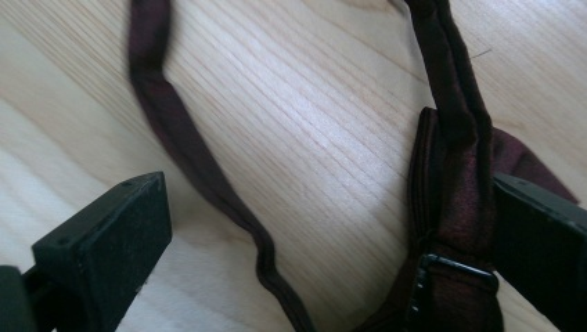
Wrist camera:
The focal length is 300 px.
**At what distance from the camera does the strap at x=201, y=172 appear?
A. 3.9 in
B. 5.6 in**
A.

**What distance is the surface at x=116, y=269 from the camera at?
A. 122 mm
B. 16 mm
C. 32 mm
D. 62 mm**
D.

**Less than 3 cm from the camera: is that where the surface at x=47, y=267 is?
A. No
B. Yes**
A.

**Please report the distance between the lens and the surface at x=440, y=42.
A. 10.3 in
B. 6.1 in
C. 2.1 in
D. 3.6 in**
D.

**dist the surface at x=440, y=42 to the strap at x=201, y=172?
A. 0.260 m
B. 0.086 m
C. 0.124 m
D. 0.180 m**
B.

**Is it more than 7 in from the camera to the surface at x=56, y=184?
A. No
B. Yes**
A.

